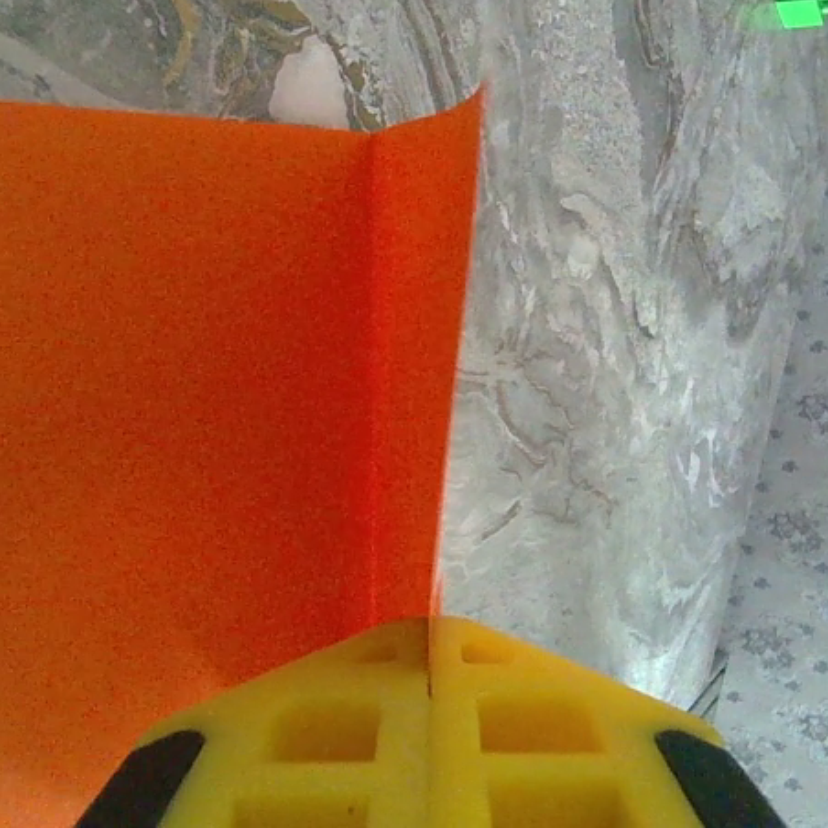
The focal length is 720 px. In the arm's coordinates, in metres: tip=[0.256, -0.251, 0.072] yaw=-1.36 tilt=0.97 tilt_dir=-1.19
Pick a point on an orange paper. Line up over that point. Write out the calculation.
Orange paper: pixel (147, 347)
Spot straight below the gripper: (188, 549)
Gap right in the image ~ -0.003 m
Gap up in the image ~ 0.035 m
Image right, in the arm's axes = (cos(yaw), sin(yaw)) = (cos(-1.36), sin(-1.36)) = (0.209, -0.978)
Image up, in the arm's axes = (-sin(yaw), cos(yaw)) = (0.978, 0.209)
Move = gap right * image right + gap up * image up = -0.003 * (0.209, -0.978) + 0.035 * (0.978, 0.209) = (0.034, 0.010) m
Goal = tip + move = (0.256, -0.251) + (0.034, 0.010) = (0.290, -0.241) m
Length of the move = sqrt(0.034**2 + 0.010**2) = 0.035 m
Lined up to begin with (within 0.02 m)? 0.035 >= 0.02, so no
